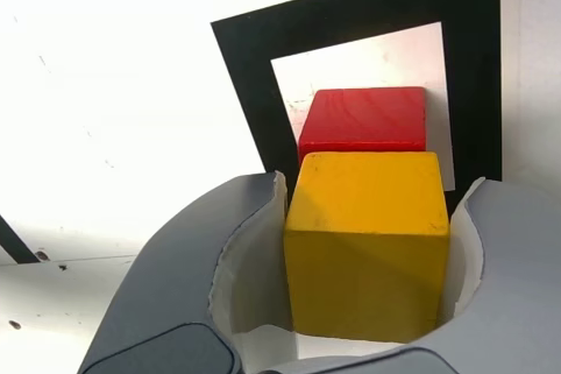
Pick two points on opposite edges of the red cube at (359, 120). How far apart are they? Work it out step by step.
Physical size ≈ 4.0 cm
Edge pixels: (303, 126), (425, 115)
Apparent size = √((425 − 303)² + (126 − 115)²) = 122 px
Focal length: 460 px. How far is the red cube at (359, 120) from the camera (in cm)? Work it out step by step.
Distance = focal length × physical size ÷ apparent size = 460 × 4.0 ÷ 122 = 15.1 cm
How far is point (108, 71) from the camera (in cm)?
18.8
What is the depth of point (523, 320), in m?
0.065
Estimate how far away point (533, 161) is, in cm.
17.6
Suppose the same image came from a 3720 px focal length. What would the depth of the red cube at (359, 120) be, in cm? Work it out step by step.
Distance = focal length × physical size ÷ apparent size = 3720 × 4.0 ÷ 122 = 122.0 cm
